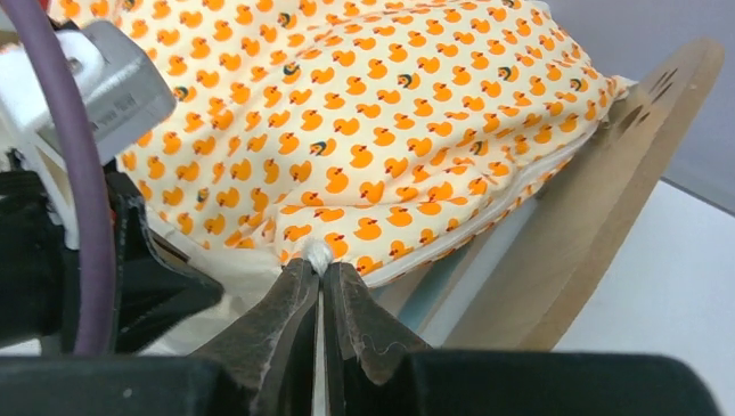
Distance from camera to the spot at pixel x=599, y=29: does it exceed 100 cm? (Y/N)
N
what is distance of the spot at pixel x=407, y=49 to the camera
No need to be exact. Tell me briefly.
About 37 cm from the camera.
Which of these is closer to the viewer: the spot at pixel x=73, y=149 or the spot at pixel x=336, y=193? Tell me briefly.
Closer: the spot at pixel x=73, y=149
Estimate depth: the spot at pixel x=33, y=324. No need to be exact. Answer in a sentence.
It's roughly 18 cm from the lens.
